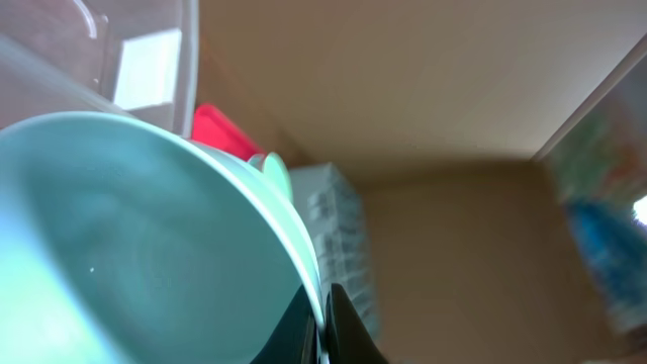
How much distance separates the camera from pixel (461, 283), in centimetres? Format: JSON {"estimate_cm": 99.7}
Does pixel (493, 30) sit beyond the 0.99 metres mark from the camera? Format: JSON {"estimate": false}
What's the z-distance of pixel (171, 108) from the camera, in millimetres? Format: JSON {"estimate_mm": 265}
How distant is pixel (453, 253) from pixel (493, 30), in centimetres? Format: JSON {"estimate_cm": 69.8}
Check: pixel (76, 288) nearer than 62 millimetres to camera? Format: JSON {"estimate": false}
